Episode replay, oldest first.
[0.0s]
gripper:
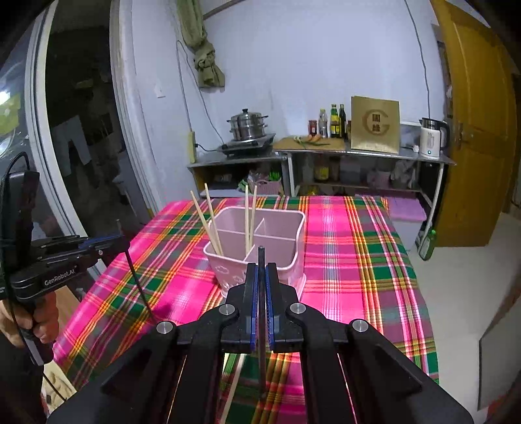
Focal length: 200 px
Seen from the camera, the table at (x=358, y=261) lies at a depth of 37 cm.
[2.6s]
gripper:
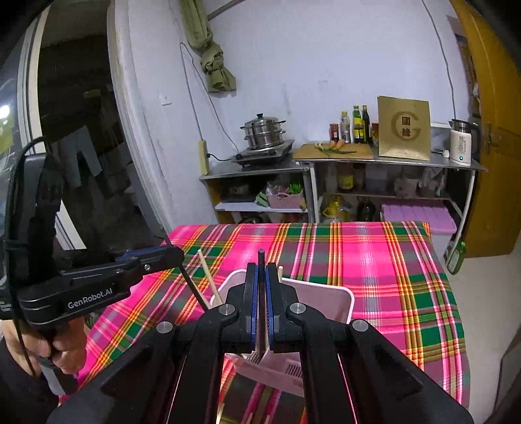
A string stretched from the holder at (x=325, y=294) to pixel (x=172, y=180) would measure 115 cm.
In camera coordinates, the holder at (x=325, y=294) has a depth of 20 cm.
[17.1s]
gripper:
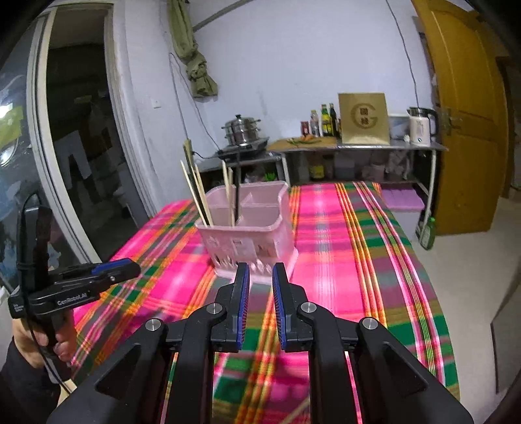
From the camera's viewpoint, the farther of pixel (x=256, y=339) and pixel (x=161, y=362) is pixel (x=256, y=339).
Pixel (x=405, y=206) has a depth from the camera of 107 cm.
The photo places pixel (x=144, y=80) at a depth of 95 cm.
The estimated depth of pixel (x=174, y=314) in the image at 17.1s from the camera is 30 cm.
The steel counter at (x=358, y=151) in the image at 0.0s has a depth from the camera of 99 cm.
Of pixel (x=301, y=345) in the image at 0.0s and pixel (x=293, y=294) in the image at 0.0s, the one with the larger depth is pixel (x=293, y=294) in the image at 0.0s.
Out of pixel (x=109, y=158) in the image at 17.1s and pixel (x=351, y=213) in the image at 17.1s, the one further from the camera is pixel (x=109, y=158) in the image at 17.1s.
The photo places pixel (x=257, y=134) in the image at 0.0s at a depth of 131 cm.
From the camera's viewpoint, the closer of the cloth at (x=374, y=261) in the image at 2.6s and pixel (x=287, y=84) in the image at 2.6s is the cloth at (x=374, y=261) in the image at 2.6s.
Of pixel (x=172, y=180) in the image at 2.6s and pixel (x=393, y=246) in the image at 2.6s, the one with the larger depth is pixel (x=172, y=180) in the image at 2.6s.
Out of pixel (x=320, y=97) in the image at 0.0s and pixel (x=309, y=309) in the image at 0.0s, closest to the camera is pixel (x=309, y=309) in the image at 0.0s.
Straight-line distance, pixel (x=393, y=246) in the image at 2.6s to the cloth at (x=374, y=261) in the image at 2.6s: 7 cm.
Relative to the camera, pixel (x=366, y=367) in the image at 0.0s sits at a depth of 5 cm.
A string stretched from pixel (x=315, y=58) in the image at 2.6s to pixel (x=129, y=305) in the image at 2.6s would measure 162 cm.
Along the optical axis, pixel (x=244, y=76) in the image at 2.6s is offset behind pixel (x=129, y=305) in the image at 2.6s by 87 cm.
